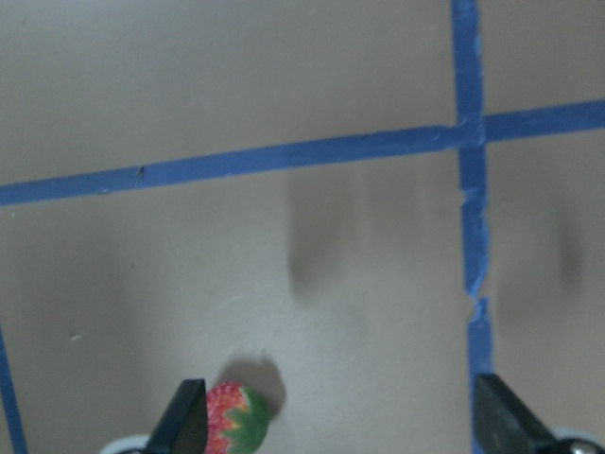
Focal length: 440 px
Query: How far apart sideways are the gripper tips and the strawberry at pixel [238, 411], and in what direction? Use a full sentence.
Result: The horizontal offset in the image from the tool tip to the strawberry at pixel [238, 411] is 39 millimetres to the left.
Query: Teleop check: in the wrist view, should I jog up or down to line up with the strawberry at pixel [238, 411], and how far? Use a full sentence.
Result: To bring the jaws onto the strawberry at pixel [238, 411] vertically in the wrist view, the gripper should travel 19 millimetres down.
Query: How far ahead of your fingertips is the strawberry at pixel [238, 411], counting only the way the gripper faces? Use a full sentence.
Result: Looking down the gripper's axis, the fingertips are behind the strawberry at pixel [238, 411] by 17 millimetres.
